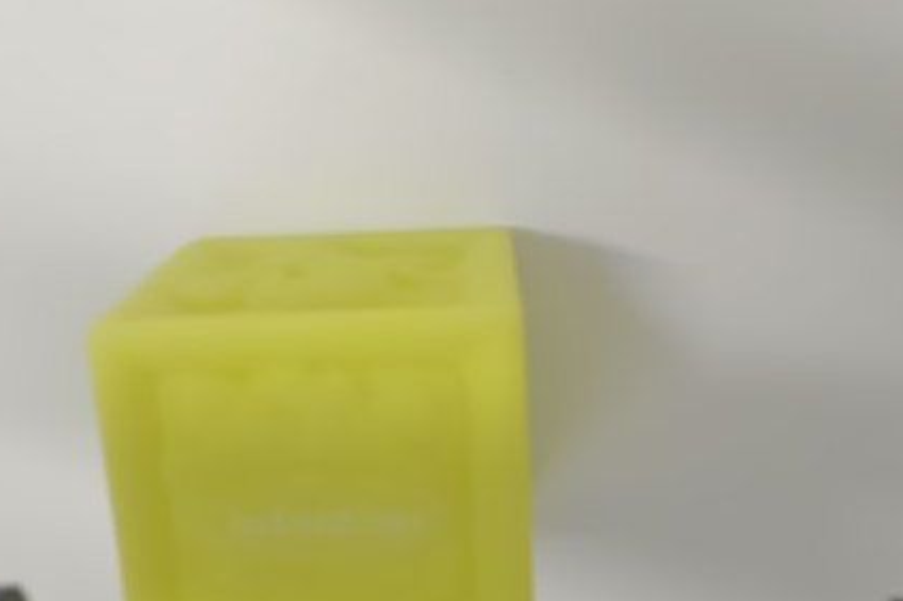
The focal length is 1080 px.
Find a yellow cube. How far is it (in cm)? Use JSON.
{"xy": [312, 403], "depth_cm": 13.9}
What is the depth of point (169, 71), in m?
0.174
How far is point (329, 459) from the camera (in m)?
0.140
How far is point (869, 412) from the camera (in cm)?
19.1
